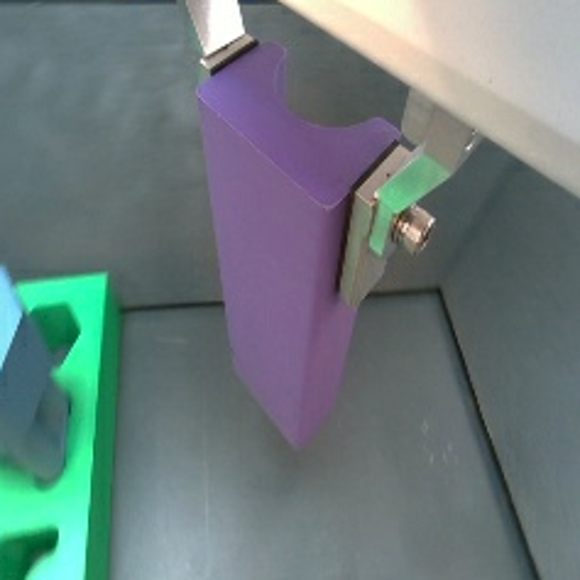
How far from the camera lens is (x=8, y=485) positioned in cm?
24.8

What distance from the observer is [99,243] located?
0.35 meters

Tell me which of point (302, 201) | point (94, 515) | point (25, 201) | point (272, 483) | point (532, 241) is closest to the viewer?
point (302, 201)

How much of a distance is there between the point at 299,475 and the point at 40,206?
29.5cm

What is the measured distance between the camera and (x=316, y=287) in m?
0.13

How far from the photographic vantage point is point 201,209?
0.36 m

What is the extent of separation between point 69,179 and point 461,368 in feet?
1.30

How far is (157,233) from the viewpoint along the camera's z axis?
1.178ft

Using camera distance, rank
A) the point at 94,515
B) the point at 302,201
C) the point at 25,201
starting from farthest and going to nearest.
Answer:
the point at 25,201 > the point at 94,515 > the point at 302,201

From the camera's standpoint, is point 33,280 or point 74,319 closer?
point 74,319

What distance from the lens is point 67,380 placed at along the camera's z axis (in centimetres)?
28.4

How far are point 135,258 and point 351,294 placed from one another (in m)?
0.28

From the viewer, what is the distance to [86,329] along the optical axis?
30.5 cm

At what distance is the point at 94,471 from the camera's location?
263mm

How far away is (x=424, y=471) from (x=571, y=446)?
11.0cm

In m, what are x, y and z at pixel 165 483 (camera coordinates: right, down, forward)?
(-0.102, 0.118, 0.306)

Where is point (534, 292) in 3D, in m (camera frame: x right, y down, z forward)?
(0.221, 0.002, 0.352)

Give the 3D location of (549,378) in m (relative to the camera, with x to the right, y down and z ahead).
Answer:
(0.217, 0.055, 0.327)

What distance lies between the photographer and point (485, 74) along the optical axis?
2.54 inches

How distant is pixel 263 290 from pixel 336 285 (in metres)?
0.03

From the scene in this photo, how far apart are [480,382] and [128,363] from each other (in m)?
0.33

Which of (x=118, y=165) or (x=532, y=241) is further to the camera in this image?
(x=532, y=241)
